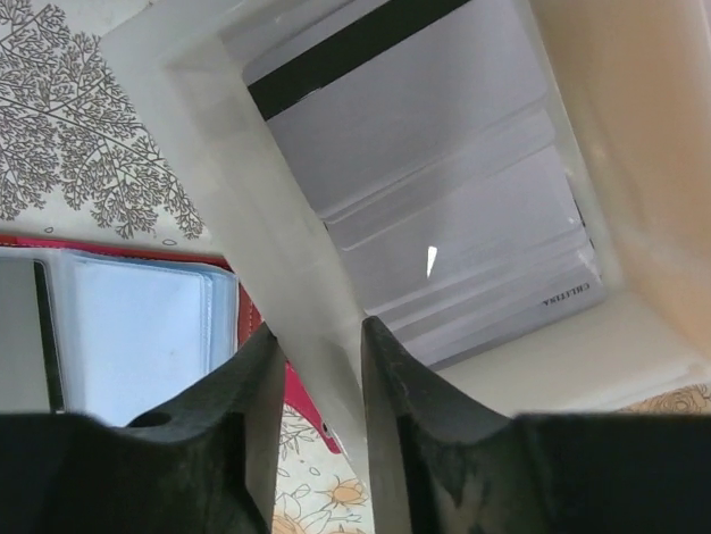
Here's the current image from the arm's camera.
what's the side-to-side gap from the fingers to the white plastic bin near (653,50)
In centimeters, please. 8.6 cm to the right.
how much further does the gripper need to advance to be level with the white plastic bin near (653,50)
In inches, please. About 1.7 in along the axis.
